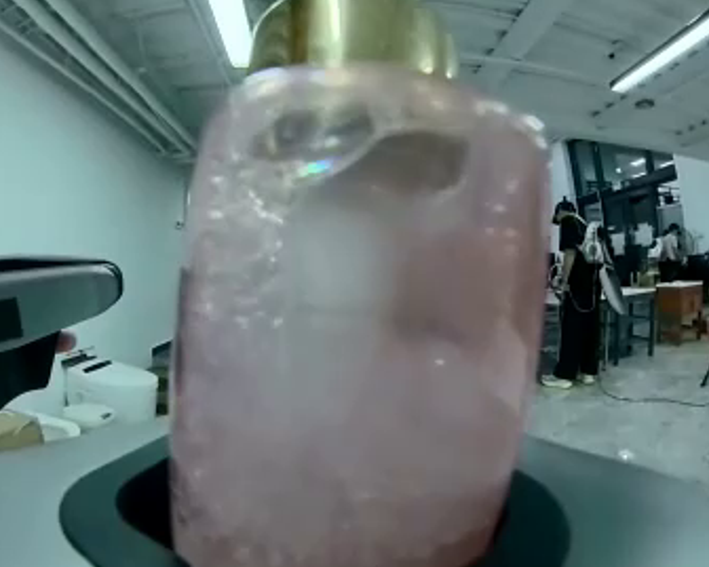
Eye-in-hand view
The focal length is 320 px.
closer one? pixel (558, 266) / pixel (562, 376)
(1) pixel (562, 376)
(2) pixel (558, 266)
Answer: (1)
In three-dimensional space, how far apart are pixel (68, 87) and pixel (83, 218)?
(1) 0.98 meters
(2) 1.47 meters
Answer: (1)
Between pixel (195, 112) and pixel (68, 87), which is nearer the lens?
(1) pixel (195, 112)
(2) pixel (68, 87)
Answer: (2)
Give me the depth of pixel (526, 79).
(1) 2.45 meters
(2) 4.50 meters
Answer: (1)
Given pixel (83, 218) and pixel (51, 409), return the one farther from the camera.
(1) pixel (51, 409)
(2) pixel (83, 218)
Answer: (2)
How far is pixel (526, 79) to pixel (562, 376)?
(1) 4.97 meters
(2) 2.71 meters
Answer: (2)
